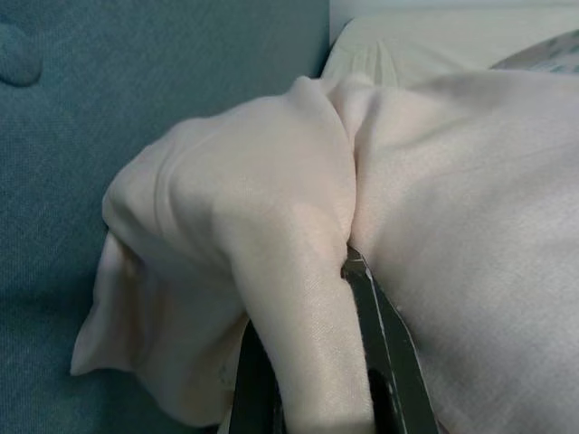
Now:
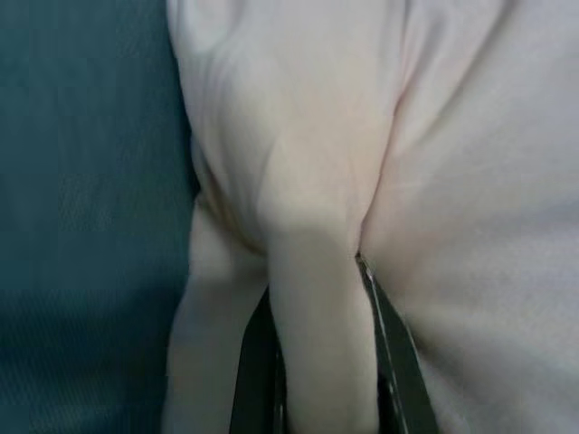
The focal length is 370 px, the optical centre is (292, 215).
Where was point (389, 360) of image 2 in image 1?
on the gripper
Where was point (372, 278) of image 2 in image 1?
on the gripper
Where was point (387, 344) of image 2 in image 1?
on the gripper
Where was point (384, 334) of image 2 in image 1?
on the gripper
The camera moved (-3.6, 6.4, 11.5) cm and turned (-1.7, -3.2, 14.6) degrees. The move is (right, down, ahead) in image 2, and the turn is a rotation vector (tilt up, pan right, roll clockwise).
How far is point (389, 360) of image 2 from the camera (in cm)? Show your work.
Match in image 1: it moves with the camera, so can't triangulate
Depth by eye ≈ 6.3 cm
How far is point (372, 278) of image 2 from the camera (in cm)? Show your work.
Match in image 1: it moves with the camera, so can't triangulate
Depth by eye ≈ 7.1 cm
